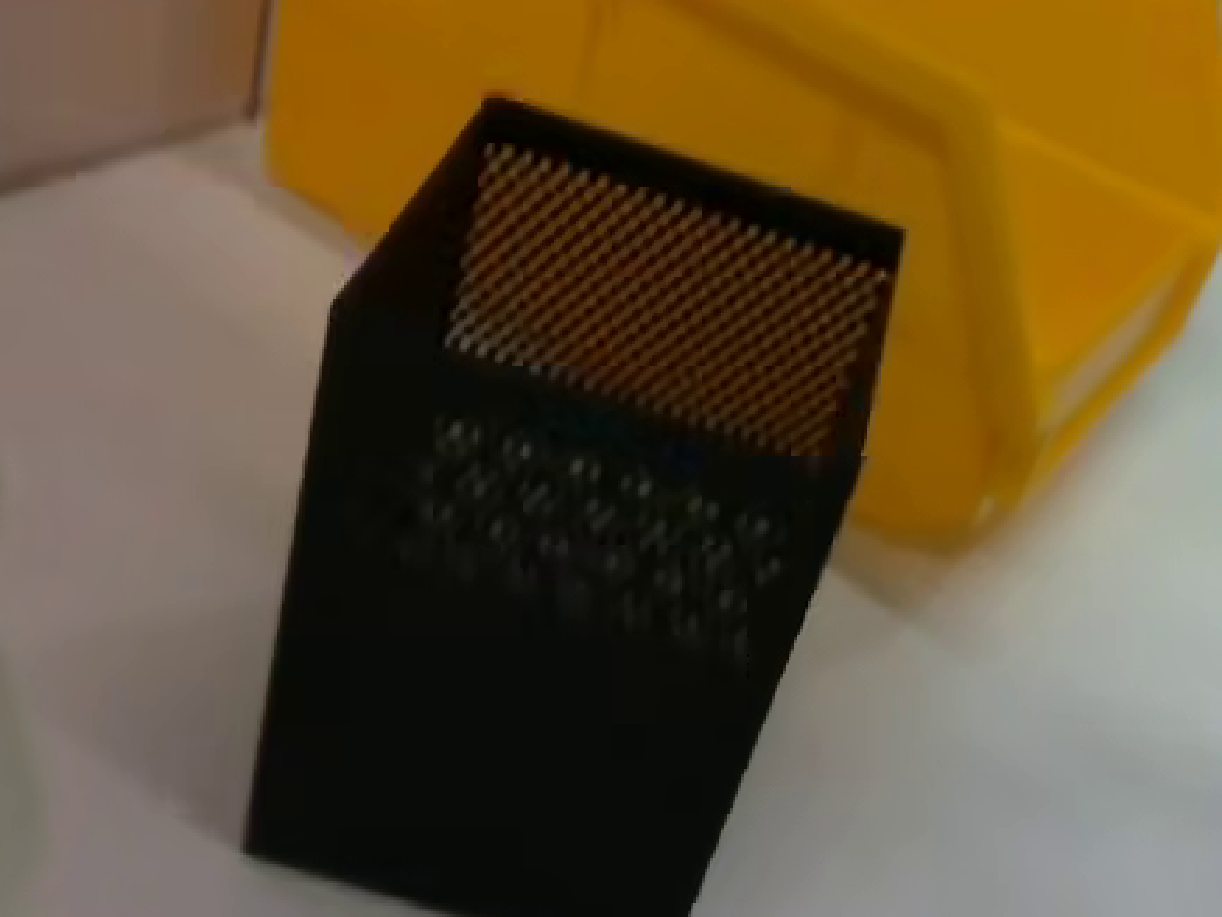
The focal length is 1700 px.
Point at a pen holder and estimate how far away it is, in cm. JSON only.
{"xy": [605, 350], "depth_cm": 30.0}
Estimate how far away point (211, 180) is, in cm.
42.9
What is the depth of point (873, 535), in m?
0.396
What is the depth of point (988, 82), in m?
0.460
